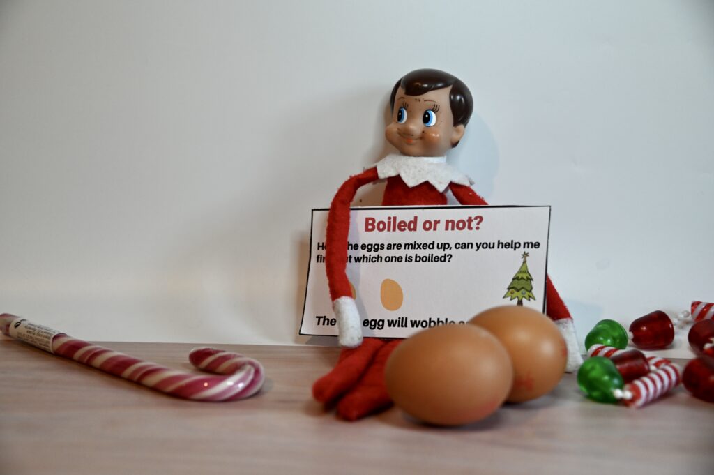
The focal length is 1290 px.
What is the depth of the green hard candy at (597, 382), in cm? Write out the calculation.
Edge pixels: (576, 380), (623, 380)
Actual span: about 2.2 cm
Span in pixels = 623 - 576 = 47 px
Depth = focal length * actual span / span in pixels = 1290 * 2.2 / 47 = 60.4 cm
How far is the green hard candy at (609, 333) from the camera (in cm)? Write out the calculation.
Edge pixels: (584, 338), (628, 338)
Actual span: about 2.4 cm
Span in pixels = 628 - 584 = 44 px
Depth = focal length * actual span / span in pixels = 1290 * 2.4 / 44 = 70.4 cm
